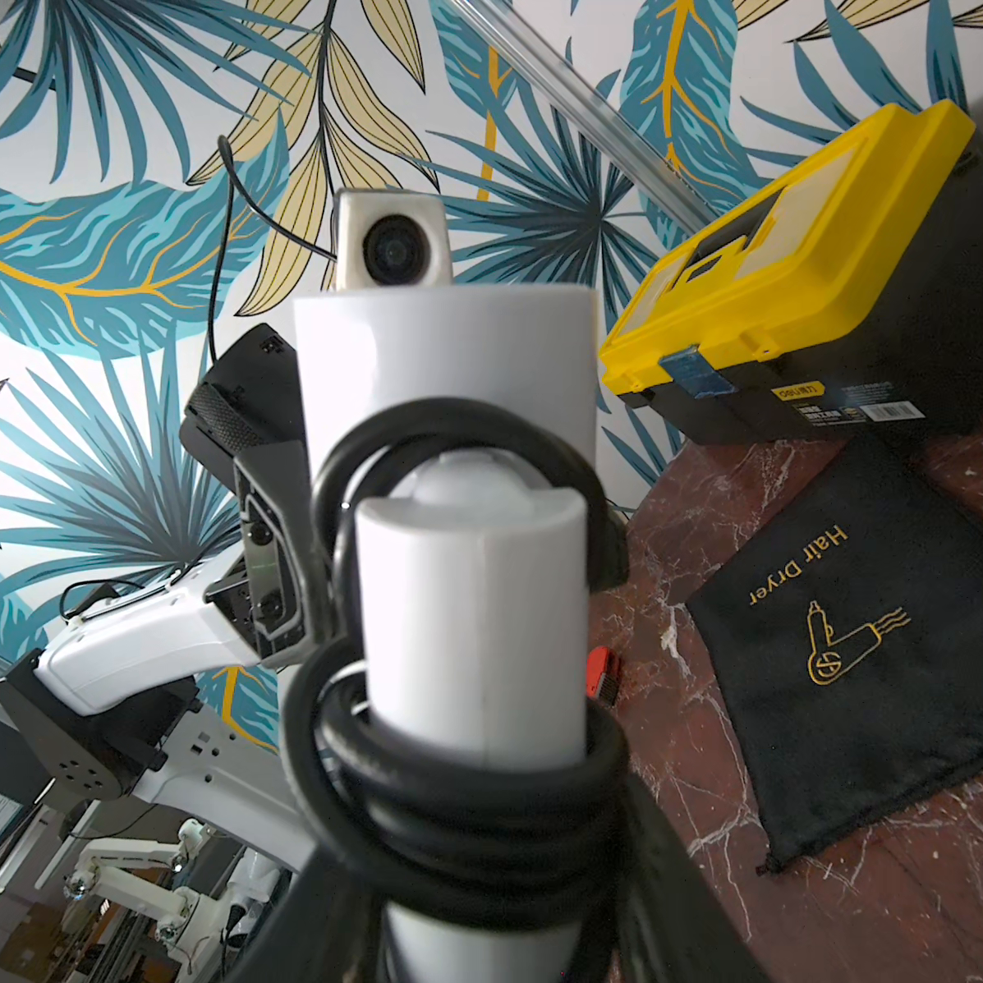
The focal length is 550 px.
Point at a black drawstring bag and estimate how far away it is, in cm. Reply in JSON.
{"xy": [905, 654], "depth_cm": 34.9}
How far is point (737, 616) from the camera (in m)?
0.474
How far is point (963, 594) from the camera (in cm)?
33.9
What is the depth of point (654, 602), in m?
0.618
